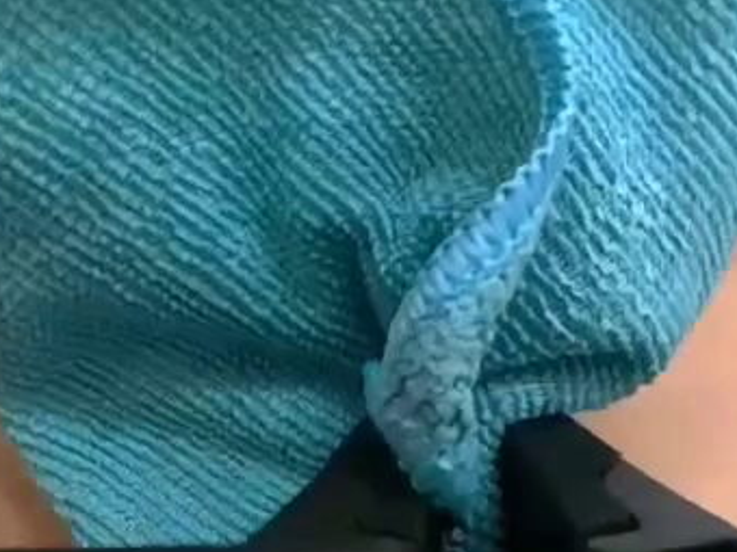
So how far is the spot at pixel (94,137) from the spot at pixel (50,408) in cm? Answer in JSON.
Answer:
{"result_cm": 3.6}
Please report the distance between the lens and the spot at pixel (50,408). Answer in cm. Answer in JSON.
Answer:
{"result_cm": 9.2}
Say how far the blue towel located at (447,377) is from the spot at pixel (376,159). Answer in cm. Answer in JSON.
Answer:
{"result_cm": 3.0}
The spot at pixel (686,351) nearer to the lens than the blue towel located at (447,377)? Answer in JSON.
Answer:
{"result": false}
